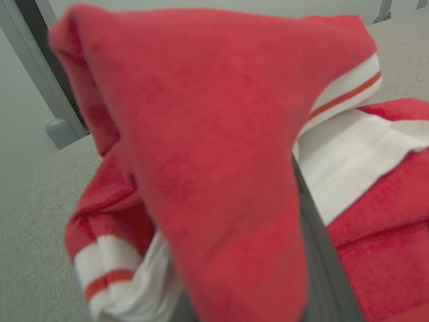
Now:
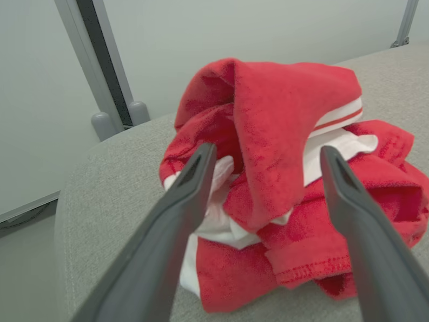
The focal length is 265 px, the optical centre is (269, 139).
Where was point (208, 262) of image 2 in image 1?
out of view
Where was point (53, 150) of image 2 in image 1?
[5, 168]
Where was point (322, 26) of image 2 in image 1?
[301, 4]
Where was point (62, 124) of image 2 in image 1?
[11, 137]
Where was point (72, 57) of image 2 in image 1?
[10, 55]
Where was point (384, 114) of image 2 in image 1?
[394, 94]
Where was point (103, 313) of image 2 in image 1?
on the gripper
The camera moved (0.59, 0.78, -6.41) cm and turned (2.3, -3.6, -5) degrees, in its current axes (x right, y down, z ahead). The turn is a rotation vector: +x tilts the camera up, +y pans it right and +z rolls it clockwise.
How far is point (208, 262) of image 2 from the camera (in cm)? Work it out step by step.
Same point in image 1: out of view, so can't triangulate
Depth by eye: about 15.1 cm
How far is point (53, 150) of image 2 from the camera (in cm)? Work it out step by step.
Same point in image 1: (5, 168)
Lens distortion: too large to triangulate
Depth by eye: about 56.1 cm
